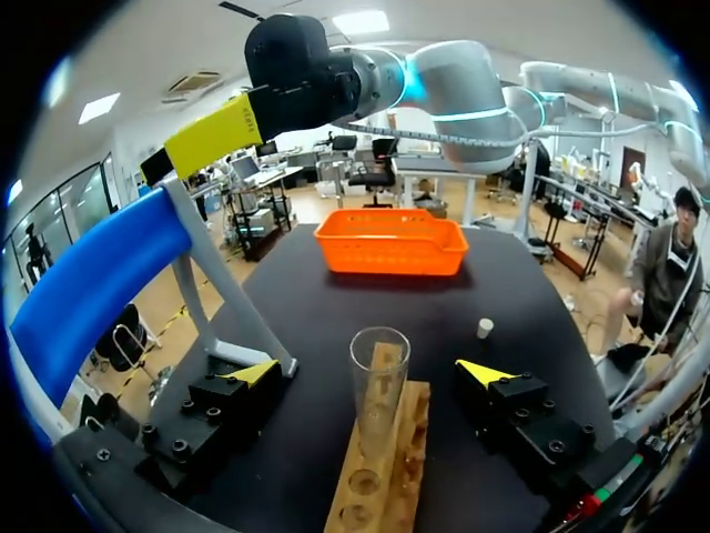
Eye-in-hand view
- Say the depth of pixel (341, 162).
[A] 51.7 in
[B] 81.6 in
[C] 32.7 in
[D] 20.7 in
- B
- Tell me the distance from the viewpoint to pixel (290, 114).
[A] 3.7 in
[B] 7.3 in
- A
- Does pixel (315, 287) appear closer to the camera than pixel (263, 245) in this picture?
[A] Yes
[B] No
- A
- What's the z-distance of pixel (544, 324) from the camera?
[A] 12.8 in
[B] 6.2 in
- A
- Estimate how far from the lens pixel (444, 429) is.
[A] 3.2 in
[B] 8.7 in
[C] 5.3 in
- B
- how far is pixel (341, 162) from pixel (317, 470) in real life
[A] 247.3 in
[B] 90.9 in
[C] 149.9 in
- B
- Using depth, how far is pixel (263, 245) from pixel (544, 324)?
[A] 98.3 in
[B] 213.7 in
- A
